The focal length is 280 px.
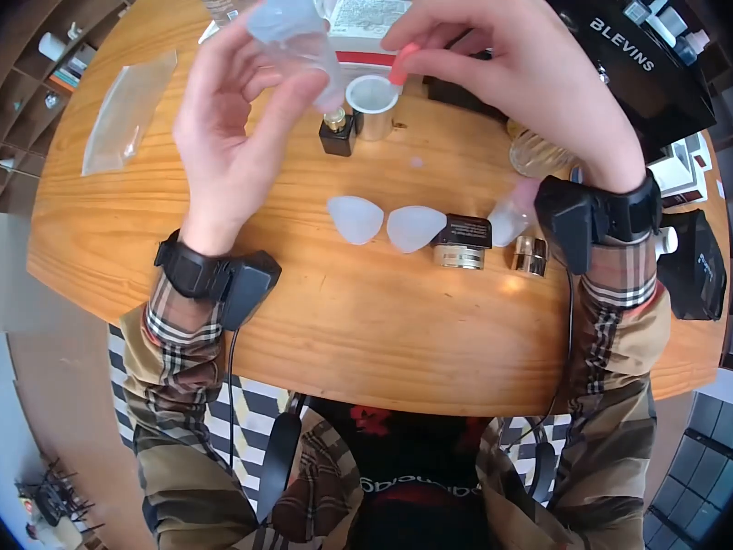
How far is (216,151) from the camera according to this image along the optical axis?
0.12m

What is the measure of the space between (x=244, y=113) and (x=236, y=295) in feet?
0.43

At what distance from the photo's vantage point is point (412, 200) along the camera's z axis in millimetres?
251

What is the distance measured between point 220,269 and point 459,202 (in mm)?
217

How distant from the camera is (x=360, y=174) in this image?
0.25 metres

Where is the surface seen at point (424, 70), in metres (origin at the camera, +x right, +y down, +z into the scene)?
(0.036, -0.125, 0.136)

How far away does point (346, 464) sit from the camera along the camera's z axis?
305 mm

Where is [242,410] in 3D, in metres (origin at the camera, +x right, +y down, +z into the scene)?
(-0.520, 0.574, 1.008)

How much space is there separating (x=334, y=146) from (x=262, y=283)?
13.5 cm

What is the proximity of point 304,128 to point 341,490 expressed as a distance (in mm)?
409

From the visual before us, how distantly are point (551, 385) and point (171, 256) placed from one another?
37.8cm

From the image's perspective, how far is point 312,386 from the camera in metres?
0.25

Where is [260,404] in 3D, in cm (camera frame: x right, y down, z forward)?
(-43.0, 52.9, 100.1)

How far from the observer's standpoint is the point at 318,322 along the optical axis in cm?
25.3

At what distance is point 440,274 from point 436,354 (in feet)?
0.24

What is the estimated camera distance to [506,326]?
24.8 cm

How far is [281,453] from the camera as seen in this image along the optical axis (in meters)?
0.36

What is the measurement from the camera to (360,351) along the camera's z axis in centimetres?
25.3
